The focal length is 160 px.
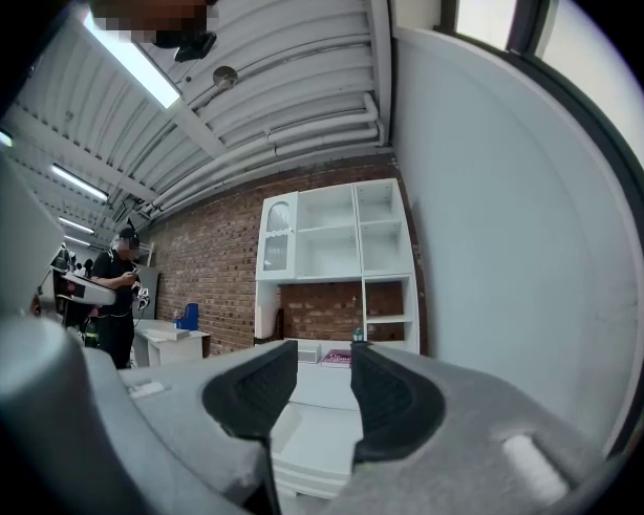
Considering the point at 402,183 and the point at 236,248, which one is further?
the point at 236,248

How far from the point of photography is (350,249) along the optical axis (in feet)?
3.906

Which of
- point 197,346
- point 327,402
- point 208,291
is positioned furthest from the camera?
point 208,291

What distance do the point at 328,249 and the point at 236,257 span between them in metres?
1.004

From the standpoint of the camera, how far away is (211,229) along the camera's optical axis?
5.805 ft

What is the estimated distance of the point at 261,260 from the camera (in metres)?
1.071

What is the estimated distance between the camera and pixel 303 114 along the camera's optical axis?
133.8 cm

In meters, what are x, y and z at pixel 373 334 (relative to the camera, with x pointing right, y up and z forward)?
(0.379, -0.561, 1.054)

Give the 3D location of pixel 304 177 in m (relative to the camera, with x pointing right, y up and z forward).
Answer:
(-0.190, 0.866, 1.608)

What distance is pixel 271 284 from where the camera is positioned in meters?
1.224

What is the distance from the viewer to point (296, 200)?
1.125 m

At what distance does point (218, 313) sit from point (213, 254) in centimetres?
68.1

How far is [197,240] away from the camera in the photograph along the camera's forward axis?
1.792 metres

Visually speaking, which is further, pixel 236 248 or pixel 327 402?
pixel 236 248

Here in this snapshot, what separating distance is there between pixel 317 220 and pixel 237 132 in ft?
5.045

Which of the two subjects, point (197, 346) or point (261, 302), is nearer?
point (261, 302)

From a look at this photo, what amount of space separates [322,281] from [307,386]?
2.224 feet

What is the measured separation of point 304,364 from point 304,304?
0.502 meters

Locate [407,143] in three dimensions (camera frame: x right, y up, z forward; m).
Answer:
(0.690, 0.935, 1.028)

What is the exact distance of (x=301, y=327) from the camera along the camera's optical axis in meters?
1.206

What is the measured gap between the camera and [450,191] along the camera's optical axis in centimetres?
62.3

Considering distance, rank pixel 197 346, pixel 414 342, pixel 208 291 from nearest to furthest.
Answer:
1. pixel 414 342
2. pixel 197 346
3. pixel 208 291

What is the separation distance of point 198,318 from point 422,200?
8.052ft
